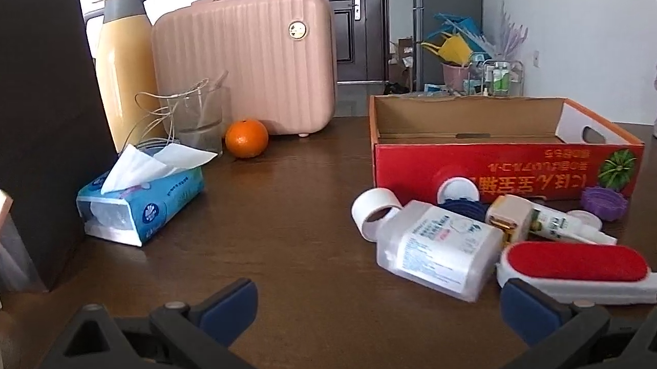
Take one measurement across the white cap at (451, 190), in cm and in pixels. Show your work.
Physical size ≈ 4.1 cm
Opposite edges: (437, 192), (477, 188)
Size in the image = √((477 − 437)² + (192 − 188)²) = 40 px
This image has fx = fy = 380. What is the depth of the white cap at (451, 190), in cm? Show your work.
Depth = focal length × physical size / size in the image = 380 × 4.1 / 40 = 38.9 cm
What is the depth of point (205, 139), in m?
0.536
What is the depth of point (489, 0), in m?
2.665
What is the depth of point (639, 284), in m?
0.242
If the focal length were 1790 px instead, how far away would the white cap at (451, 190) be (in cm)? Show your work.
Depth = focal length × physical size / size in the image = 1790 × 4.1 / 40 = 183.5 cm
